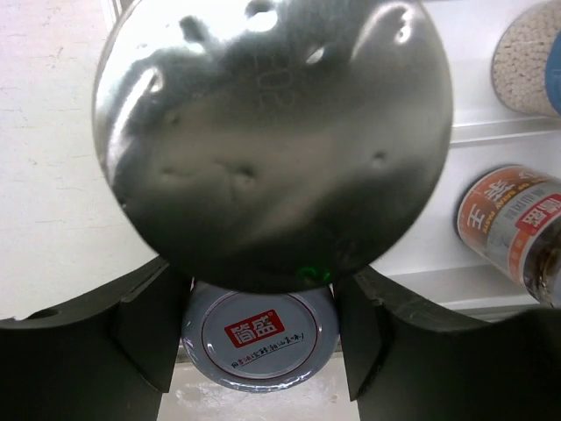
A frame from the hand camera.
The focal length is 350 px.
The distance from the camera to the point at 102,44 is one hundred eighty-four millimetres.
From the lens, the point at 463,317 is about seventy-five millimetres away.
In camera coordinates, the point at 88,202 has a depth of two hundred sixteen millimetres.
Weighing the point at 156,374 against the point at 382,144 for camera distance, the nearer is the point at 382,144.
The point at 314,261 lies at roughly sixty-one millimetres from the camera.
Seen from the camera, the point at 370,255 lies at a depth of sixty-two millimetres.
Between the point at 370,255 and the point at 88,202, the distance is two hundred six millimetres.
